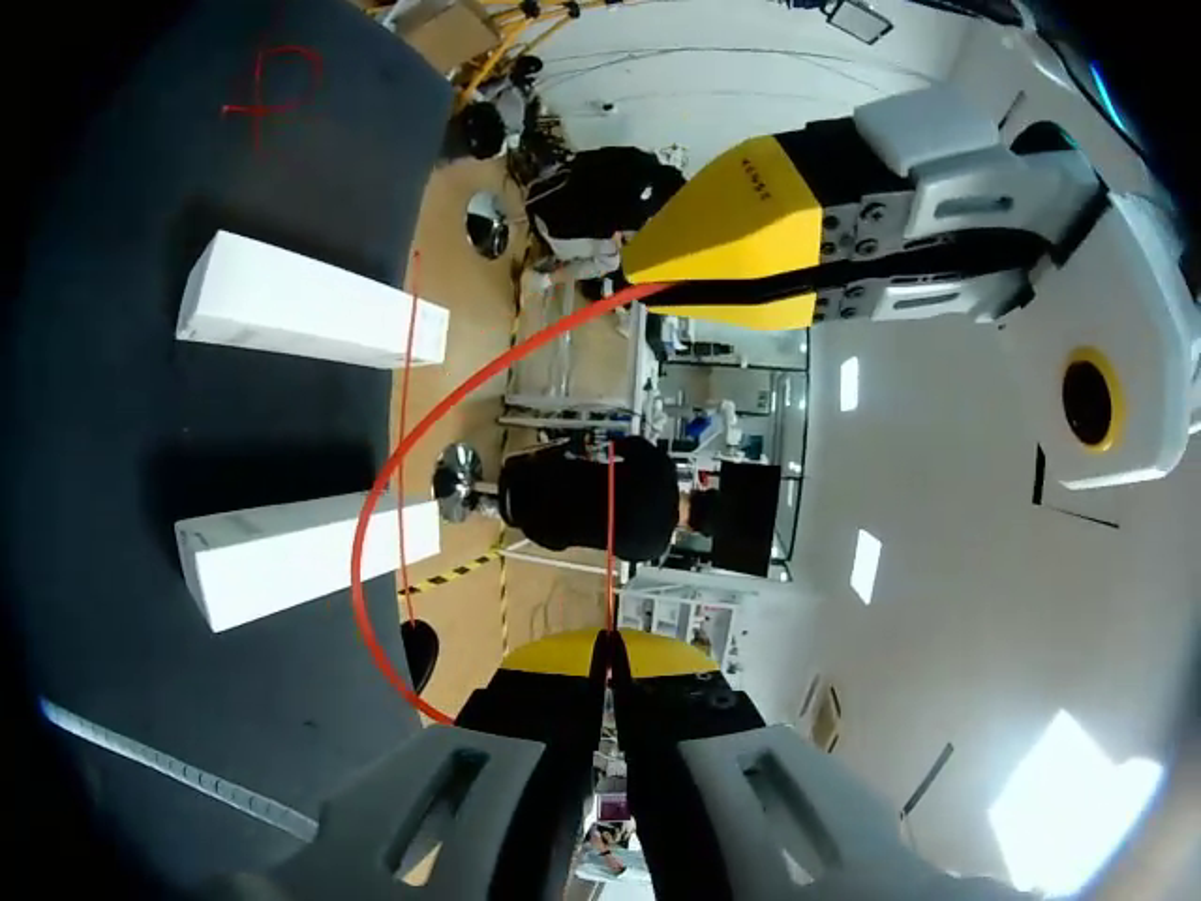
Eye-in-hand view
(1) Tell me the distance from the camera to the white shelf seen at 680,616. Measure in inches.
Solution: The depth is 168.4 inches.
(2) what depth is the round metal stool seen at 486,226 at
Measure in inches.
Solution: Looks like 63.0 inches.
